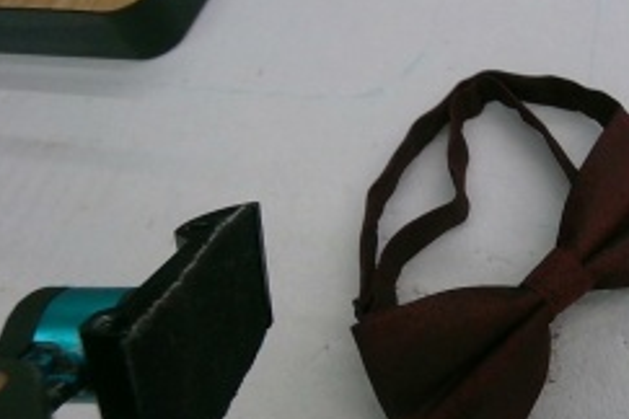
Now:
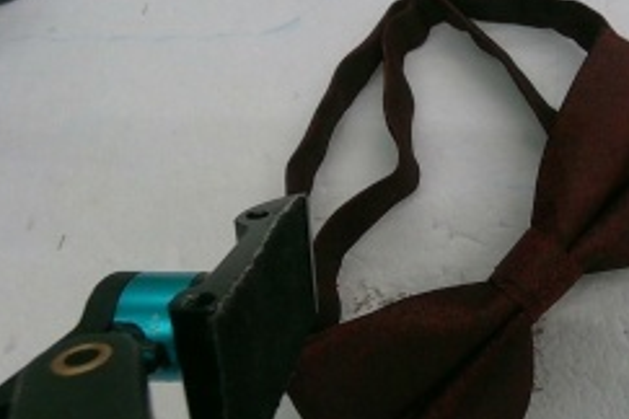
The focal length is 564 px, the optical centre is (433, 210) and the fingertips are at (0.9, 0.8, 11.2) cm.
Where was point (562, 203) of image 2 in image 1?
[581, 228]
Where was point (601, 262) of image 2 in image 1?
[610, 277]
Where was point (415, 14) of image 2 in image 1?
[476, 91]
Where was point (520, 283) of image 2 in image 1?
[544, 282]
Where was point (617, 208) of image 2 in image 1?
[623, 238]
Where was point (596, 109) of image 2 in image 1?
[610, 165]
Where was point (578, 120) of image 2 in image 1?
[596, 171]
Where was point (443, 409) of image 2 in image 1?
[479, 377]
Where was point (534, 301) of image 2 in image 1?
[554, 299]
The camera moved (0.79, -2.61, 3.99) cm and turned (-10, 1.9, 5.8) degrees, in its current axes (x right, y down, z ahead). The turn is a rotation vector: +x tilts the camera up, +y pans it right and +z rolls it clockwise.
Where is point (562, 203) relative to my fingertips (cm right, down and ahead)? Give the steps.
In image 1: (581, 228)
Lens distortion: small
Corrected for the turn = (581, 228) rotated by (10, -1.9, -5.8) degrees = (559, 115)
Shift in y = 115 − 203 = -88 px
Pixels from centre = 115 − 210 = -95 px
Depth = (focal length × move down − pixels from centre × move ahead) ÷ shift = (564 × (-2.61) − (-95) × 3.99) ÷ (-88) = (-1472.04 − (-379.05)) ÷ (-88) = -1092.99 ÷ (-88) = 12.4 cm
Right of the camera = (x − centre x) × depth ÷ focal length = (562 − 433) × 12.4 ÷ 564 = 2.8 cm
Down from the camera = (y − centre y) × depth ÷ focal length = (203 − 210) × 12.4 ÷ 564 = -0.2 cm
Offset = (right, down, depth) − fingertips = (2.8, -0.2, 12.4) − (0.9, 0.8, 11.2) = (1.9, -1.0, 1.2) cm
Between the fingers? maybe
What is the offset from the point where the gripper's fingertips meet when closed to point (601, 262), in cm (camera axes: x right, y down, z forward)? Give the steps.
In image 1: (610, 277)
Lens distortion: small
Corrected for the turn = (610, 277) rotated by (10, -1.9, -5.8) degrees = (590, 161)
Shift in y = 161 − 262 = -101 px
Pixels from centre = 161 − 210 = -49 px
Depth = (focal length × move down − pixels from centre × move ahead) ÷ shift = (564 × (-2.61) − (-49) × 3.99) ÷ (-101) = (-1472.04 − (-195.51)) ÷ (-101) = -1276.53 ÷ (-101) = 12.6 cm
Right of the camera = (x − centre x) × depth ÷ focal length = (601 − 433) × 12.6 ÷ 564 = 3.8 cm
Down from the camera = (y − centre y) × depth ÷ focal length = (262 − 210) × 12.6 ÷ 564 = 1.2 cm
Offset = (right, down, depth) − fingertips = (3.8, 1.2, 12.6) − (0.9, 0.8, 11.2) = (2.9, 0.4, 1.4) cm
Between the fingers? maybe
